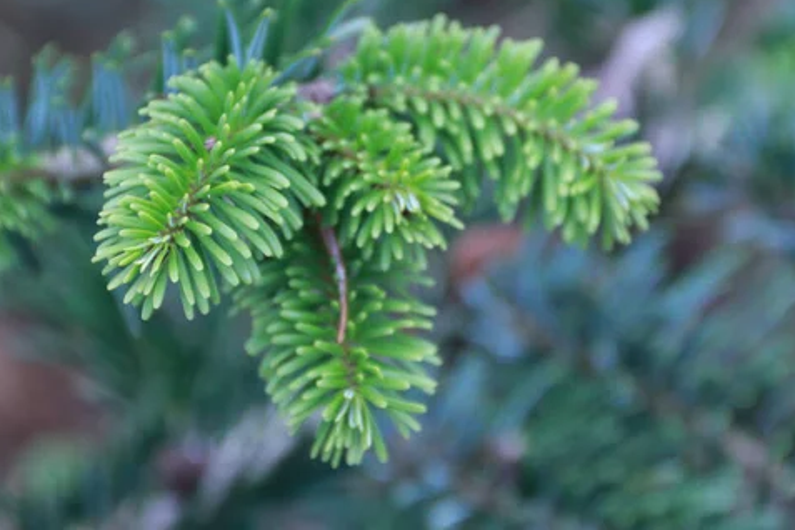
**Let me know the depth of the fir branch at (512, 127). In cm, please. Tell me briefly.**
Somewhere near 21.9 cm.

**Across, is the fir branch at (512, 127) bigger than 7 cm? Answer yes or no.**
No.

